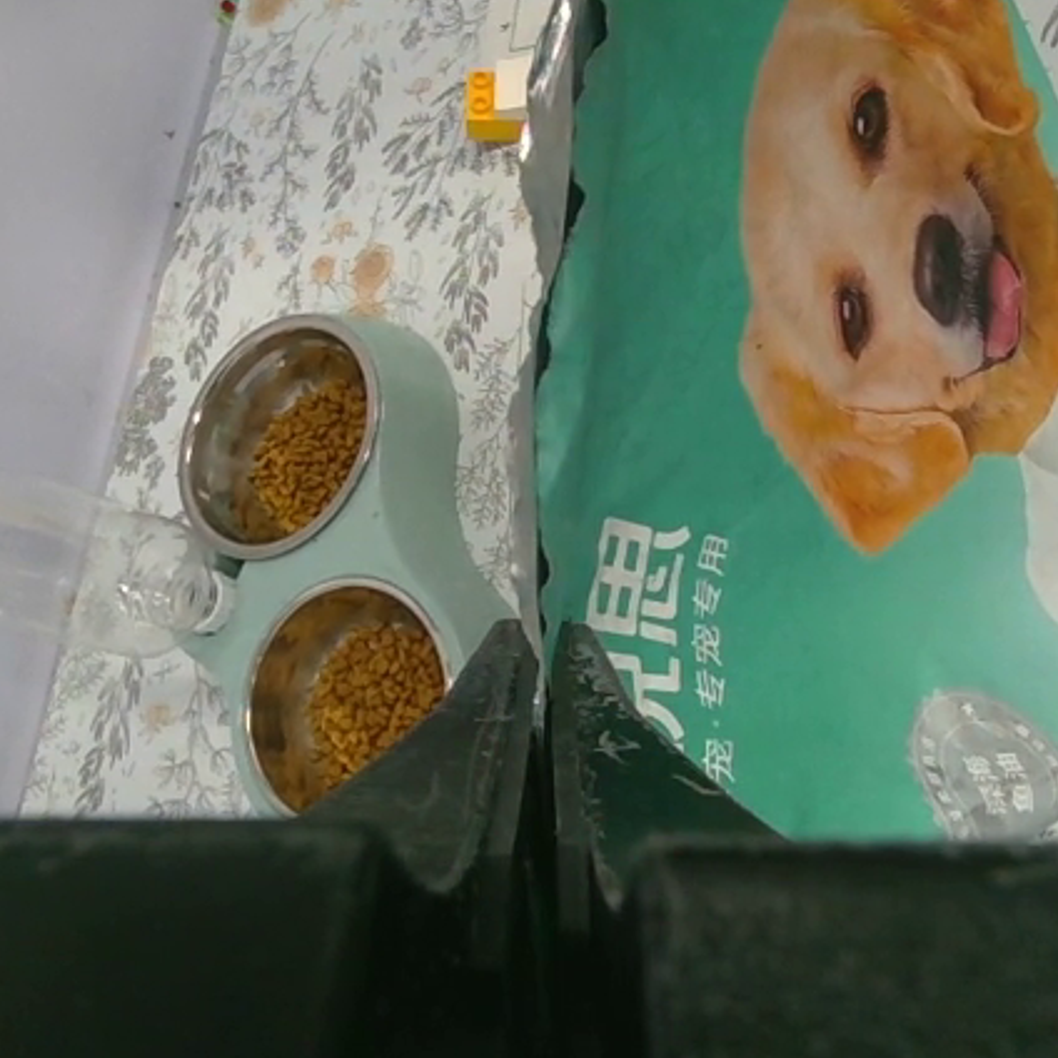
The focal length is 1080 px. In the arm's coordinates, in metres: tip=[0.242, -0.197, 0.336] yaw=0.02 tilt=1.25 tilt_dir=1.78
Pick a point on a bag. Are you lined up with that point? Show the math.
Bag: pixel (844, 415)
Going straight down, the gripper lands at: (943, 794)
Error right in the image ≈ 0.033 m, ignoring height (the point only appears left of the landing spot because of the viewpoint)
Error up in the image ≈ 0.049 m
Image right, in the arm's axes = (cos(yaw), sin(yaw)) = (cos(0.02), sin(0.02)) = (1.000, 0.020)
Image up, in the arm's axes = (-sin(yaw), cos(yaw)) = (-0.020, 1.000)
Move = error right · image right + error up · image up = 0.033 · (1.000, 0.020) + 0.049 · (-0.020, 1.000) = (0.032, 0.050) m
Goal = tip + move = (0.242, -0.197) + (0.032, 0.050) = (0.274, -0.147) m
Length of the move = √(0.032² + 0.050²) = 0.059 m
Lined up (within 0.02 m)? 0.059 ≥ 0.02, so no
